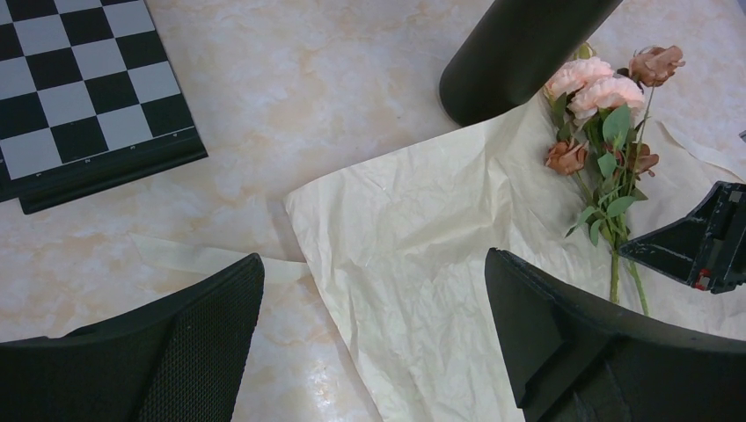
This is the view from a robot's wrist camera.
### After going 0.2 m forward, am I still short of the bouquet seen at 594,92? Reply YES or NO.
YES

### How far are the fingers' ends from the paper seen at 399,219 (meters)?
roughly 0.226 m

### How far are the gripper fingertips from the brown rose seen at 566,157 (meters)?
roughly 0.351 m

